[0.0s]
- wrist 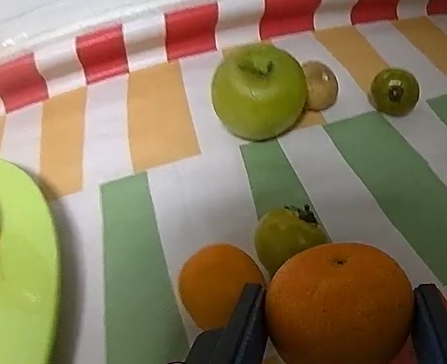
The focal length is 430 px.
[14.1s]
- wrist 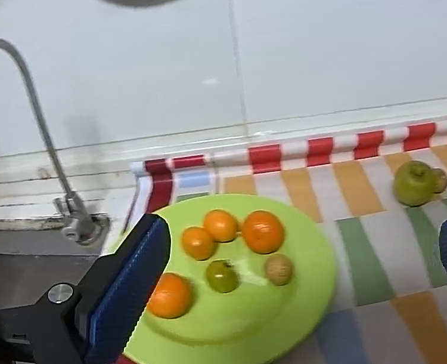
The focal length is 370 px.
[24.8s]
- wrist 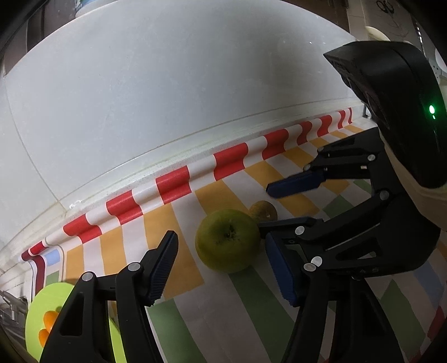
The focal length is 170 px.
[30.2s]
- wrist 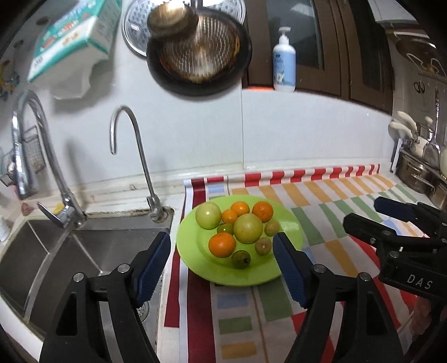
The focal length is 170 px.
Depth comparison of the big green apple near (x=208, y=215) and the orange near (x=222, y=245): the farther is the big green apple.
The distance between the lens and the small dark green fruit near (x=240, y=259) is 23 centimeters.
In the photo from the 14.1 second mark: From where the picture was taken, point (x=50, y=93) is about 44 centimeters away.
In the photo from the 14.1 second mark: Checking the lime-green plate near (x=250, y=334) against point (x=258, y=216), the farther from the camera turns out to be point (x=258, y=216).
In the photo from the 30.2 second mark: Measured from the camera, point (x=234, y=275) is 22 centimeters away.
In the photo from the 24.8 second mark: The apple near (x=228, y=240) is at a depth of 11 centimeters.
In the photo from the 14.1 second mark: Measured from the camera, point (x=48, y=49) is 41 centimeters away.
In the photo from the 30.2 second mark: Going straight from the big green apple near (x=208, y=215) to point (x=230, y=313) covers 17 centimeters.
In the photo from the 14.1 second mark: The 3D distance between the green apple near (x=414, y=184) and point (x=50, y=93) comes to 46 centimeters.
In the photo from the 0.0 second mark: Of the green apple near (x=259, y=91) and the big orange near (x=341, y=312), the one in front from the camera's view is the big orange.
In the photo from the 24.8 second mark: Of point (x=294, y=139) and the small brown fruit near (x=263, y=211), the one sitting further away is point (x=294, y=139).
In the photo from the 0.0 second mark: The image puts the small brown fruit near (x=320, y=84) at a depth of 23 centimeters.
